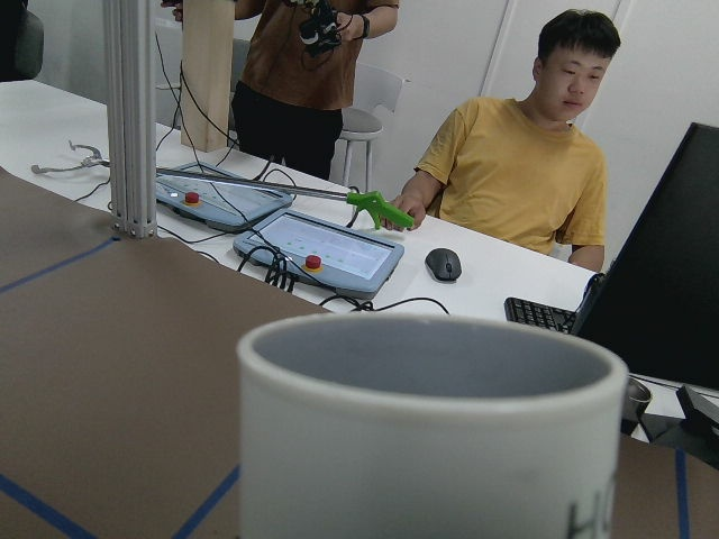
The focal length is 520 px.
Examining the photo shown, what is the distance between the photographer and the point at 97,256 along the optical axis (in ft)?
2.424

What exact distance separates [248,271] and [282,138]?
92.6 centimetres

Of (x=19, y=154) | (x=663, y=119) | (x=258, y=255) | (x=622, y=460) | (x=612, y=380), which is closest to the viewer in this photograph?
(x=612, y=380)

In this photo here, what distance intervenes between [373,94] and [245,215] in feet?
4.582

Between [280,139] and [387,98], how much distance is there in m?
0.669

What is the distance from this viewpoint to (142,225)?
78.3cm

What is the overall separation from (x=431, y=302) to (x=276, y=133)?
3.384ft

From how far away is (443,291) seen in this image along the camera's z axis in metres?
1.037

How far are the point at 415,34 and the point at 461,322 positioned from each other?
2472mm

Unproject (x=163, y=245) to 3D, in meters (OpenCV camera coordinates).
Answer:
(-0.302, -0.034, 0.795)

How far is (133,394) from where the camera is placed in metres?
0.534

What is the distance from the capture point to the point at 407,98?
2.508 meters

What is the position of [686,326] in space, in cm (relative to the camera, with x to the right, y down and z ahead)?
(39.5, 7.1, 62.8)

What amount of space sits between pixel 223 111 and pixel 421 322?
57.33 inches

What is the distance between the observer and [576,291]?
1.144 meters

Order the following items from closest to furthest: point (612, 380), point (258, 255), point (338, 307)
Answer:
1. point (612, 380)
2. point (338, 307)
3. point (258, 255)

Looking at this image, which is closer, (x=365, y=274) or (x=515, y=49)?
(x=365, y=274)

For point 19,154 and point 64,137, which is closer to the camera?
point 19,154

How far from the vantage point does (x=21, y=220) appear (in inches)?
30.95

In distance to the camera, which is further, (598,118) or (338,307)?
(598,118)

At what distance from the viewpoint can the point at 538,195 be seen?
1.457 m

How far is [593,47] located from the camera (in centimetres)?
127.6

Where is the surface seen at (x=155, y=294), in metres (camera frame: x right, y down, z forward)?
(-0.272, 0.036, 0.688)
